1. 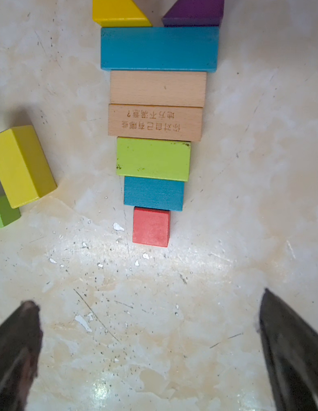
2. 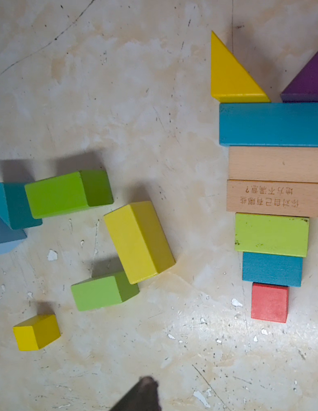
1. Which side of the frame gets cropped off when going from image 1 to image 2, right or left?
right
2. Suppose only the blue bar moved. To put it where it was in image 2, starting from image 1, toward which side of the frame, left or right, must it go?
right
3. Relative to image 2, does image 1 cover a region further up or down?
down
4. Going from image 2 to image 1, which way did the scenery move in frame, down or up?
up
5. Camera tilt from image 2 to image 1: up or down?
down
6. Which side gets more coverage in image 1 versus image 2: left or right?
right
